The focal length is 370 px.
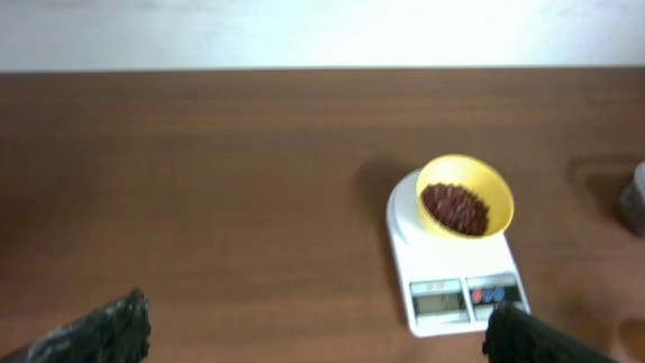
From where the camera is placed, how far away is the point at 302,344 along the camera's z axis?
16.55 inches

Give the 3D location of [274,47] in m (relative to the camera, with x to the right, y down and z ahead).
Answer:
(-0.084, -0.236, 0.649)

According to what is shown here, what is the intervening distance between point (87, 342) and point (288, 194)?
0.464 metres

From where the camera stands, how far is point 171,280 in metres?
0.452

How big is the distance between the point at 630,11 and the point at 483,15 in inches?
10.84

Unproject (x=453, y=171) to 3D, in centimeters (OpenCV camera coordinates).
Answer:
(17.8, -1.4, 49.3)

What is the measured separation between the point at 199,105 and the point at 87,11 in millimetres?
210

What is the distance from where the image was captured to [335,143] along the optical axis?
595mm

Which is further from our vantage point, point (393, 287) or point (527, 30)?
point (527, 30)

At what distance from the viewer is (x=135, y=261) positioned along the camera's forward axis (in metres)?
0.463

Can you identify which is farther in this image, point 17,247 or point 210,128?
point 210,128

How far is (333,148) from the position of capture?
0.587 m

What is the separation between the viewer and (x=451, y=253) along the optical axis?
460 millimetres

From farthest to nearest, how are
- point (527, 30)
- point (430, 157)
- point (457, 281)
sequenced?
1. point (527, 30)
2. point (430, 157)
3. point (457, 281)

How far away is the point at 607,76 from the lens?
74.1cm

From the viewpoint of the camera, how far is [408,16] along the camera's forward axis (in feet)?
2.036

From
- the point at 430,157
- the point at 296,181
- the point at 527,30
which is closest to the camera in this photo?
the point at 296,181

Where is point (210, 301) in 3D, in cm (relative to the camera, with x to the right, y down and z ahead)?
(-13.6, 14.7, 44.1)

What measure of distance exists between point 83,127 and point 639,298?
0.846 meters

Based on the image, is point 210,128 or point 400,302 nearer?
point 400,302

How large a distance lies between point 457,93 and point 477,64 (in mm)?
93

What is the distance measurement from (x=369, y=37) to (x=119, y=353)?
652 mm

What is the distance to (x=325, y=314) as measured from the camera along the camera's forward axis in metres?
0.441
